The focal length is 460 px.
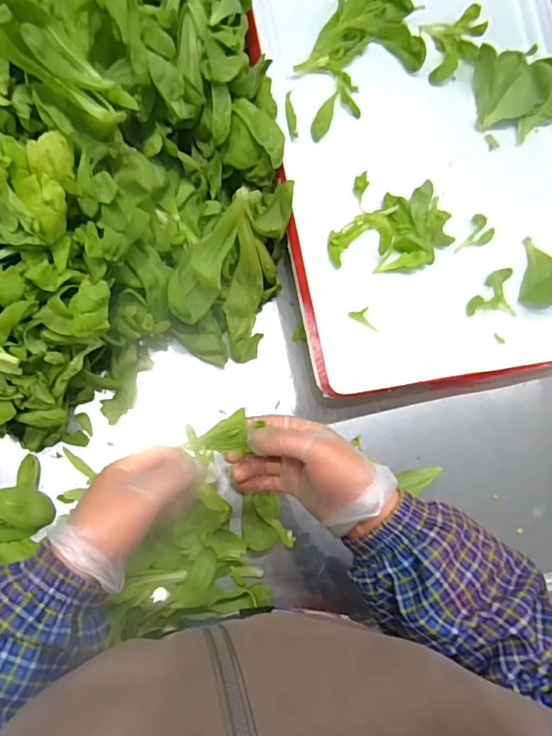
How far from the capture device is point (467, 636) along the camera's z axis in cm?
31.0

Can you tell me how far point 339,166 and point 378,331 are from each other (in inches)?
7.14

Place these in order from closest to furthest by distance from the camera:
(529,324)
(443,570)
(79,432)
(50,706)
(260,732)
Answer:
(260,732)
(50,706)
(443,570)
(79,432)
(529,324)

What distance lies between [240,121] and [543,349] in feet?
1.303

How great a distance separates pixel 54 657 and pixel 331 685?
0.185m

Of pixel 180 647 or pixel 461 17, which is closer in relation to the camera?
pixel 180 647

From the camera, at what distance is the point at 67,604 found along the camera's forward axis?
0.866 feet

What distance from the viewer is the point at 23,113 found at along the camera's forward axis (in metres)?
0.351

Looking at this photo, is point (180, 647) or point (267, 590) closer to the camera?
point (180, 647)

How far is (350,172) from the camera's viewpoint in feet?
1.753

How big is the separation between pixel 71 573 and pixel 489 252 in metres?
0.541

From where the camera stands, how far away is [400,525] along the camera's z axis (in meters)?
0.324

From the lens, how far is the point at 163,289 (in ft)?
1.426

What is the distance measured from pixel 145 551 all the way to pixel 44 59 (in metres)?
0.402

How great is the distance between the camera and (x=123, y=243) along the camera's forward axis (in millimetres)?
373

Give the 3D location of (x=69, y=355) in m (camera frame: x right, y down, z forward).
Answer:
(-0.190, -0.007, 0.408)

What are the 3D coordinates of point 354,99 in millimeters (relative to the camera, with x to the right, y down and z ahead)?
(79, -279, 556)

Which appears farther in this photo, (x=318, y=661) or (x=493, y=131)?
(x=493, y=131)

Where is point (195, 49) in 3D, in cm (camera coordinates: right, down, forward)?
(-7.9, -28.4, 46.7)

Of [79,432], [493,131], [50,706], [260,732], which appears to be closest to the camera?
[260,732]

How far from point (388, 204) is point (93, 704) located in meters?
0.512

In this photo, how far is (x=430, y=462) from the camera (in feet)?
1.717

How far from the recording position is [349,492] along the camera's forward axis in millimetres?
328
